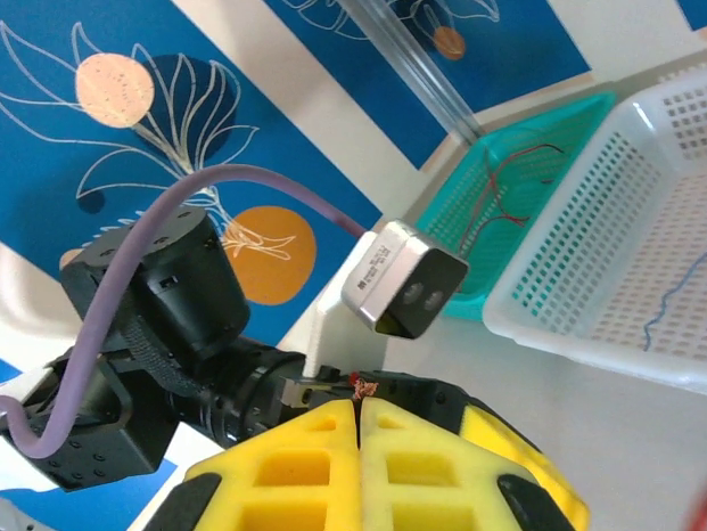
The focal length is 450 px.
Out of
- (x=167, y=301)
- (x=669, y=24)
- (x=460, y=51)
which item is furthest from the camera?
(x=460, y=51)

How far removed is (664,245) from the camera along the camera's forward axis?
1.541 ft

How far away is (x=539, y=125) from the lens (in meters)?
0.674

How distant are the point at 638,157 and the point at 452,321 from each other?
0.315m

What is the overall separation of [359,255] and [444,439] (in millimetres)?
119

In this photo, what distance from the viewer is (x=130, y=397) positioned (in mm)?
213

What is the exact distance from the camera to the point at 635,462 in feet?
1.169

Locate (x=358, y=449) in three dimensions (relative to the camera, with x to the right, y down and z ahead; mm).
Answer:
(1, 29, 71)

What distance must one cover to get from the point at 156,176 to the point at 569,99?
624 mm

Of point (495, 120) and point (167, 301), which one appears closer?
point (167, 301)

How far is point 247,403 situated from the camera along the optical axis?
0.204m

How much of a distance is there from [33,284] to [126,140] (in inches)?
9.40

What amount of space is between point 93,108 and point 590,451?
2.397ft

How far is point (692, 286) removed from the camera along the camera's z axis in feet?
1.364

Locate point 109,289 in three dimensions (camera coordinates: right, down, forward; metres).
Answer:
(-0.087, 0.009, 0.158)

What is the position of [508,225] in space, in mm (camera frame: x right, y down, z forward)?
(247, -65, 713)

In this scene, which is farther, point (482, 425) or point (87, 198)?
point (87, 198)

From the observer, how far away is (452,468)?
0.228 feet

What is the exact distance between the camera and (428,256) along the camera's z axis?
6.70 inches

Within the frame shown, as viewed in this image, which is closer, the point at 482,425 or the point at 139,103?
the point at 482,425

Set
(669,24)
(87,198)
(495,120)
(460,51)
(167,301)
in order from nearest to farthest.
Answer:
(167,301) < (669,24) < (87,198) < (460,51) < (495,120)

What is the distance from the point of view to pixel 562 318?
468 millimetres

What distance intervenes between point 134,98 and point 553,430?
684 millimetres
